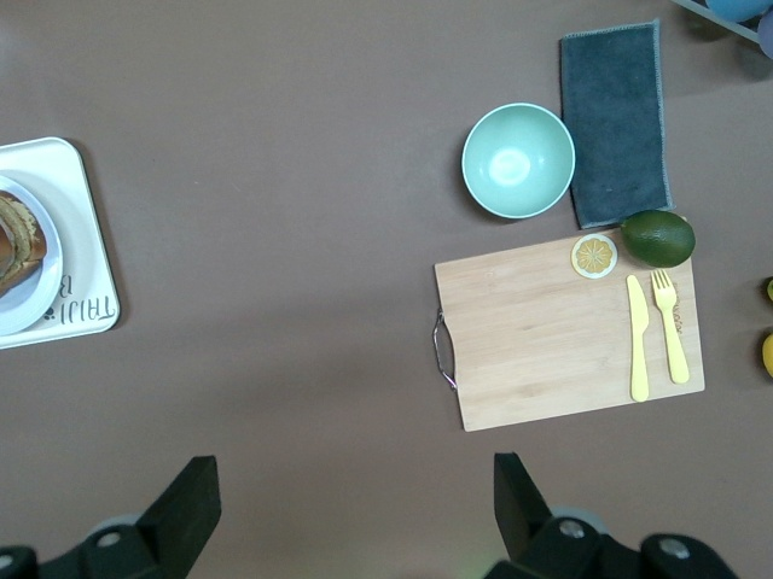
A grasp on the lemon slice at pixel [594, 252] requires a jaw opening of about 2 inches.
A string stretched from the lemon slice at pixel [594, 252] to the plate at pixel [25, 302] would measure 31 inches.
From the viewpoint of this photo, the cutting board is 24 inches away.
